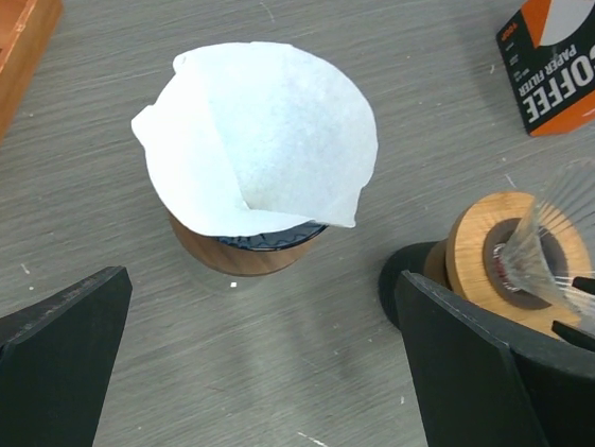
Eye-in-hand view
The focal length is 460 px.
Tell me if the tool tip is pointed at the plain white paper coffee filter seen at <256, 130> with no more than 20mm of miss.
No.
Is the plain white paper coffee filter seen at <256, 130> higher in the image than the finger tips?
Yes.
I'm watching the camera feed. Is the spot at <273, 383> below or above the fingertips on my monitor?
Below.
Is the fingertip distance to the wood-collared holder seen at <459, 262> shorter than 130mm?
No.
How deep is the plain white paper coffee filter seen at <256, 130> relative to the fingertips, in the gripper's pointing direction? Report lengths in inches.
4.8in.
